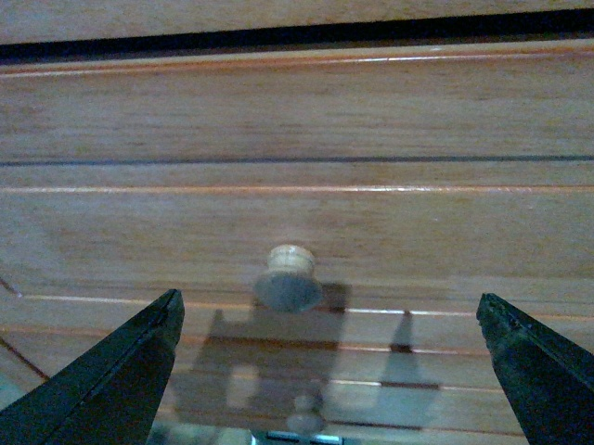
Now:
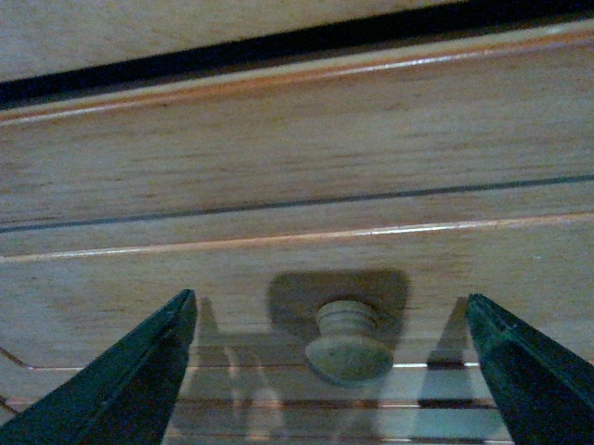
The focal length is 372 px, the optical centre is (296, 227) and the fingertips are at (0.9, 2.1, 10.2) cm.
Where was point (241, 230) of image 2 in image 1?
[210, 179]
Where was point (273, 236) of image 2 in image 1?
[234, 186]
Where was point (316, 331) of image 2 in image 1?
[265, 268]
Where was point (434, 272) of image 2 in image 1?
[359, 226]
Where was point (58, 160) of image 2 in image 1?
[68, 109]
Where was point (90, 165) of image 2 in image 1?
[94, 115]
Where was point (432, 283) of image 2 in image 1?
[357, 235]
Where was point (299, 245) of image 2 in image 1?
[254, 194]
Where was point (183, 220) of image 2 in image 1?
[164, 167]
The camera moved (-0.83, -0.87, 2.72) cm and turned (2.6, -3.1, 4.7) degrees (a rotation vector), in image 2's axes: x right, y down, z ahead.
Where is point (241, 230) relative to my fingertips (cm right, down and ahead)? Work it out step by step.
Match in image 1: (210, 179)
Lens distortion: small
Without the rotation = (210, 179) rotated by (-2.6, 3.1, -4.7) degrees = (228, 203)
Disparity in y = 203 - 230 = -27 px
Pixels from centre = 203 - 227 = -24 px
Depth = (focal length * move down - pixels from centre * move ahead) / disparity = (372 * (-0.87) - (-24) * 2.72) / (-27) = (-323.64 - (-65.28)) / (-27) = -258.36 / (-27) = 9.6 cm
Right of the camera = (x - centre x) * depth / focal length = (241 - 296) * 9.6 / 372 = -1.4 cm
Down from the camera = (y - centre y) * depth / focal length = (230 - 227) * 9.6 / 372 = 0.1 cm
From the fingertips = (right, down, depth) - fingertips = (-1.4, 0.1, 9.6) - (0.9, 2.1, 10.2) = (-2.3, -2.0, -0.6) cm
Between the fingers? no
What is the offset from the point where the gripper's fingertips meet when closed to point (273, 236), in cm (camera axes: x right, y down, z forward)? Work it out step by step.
Match in image 1: (234, 186)
Lens distortion: small
Without the rotation = (234, 186) rotated by (-2.6, 3.1, -4.7) degrees = (252, 208)
Disparity in y = 208 - 236 = -28 px
Pixels from centre = 208 - 227 = -19 px
Depth = (focal length * move down - pixels from centre * move ahead) / disparity = (372 * (-0.87) - (-19) * 2.72) / (-28) = (-323.64 - (-51.68)) / (-28) = -271.96 / (-28) = 9.7 cm
Right of the camera = (x - centre x) * depth / focal length = (273 - 296) * 9.7 / 372 = -0.6 cm
Down from the camera = (y - centre y) * depth / focal length = (236 - 227) * 9.7 / 372 = 0.2 cm
From the fingertips = (right, down, depth) - fingertips = (-0.6, 0.2, 9.7) - (0.9, 2.1, 10.2) = (-1.5, -1.9, -0.5) cm
Between the fingers? no
